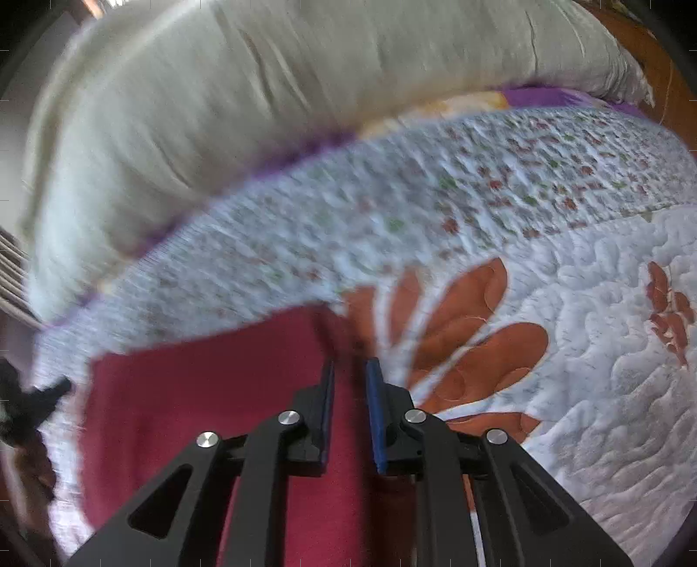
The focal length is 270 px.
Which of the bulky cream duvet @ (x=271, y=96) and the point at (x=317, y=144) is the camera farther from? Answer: the point at (x=317, y=144)
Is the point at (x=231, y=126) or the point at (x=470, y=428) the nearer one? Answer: the point at (x=470, y=428)
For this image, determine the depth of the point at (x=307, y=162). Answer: 255 millimeters
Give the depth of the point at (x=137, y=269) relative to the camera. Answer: 319 millimeters
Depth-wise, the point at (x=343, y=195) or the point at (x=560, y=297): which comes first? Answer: the point at (x=560, y=297)
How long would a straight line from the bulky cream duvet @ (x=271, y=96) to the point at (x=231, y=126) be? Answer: 50 millimeters
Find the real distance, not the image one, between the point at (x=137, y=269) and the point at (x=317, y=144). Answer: 323 millimeters
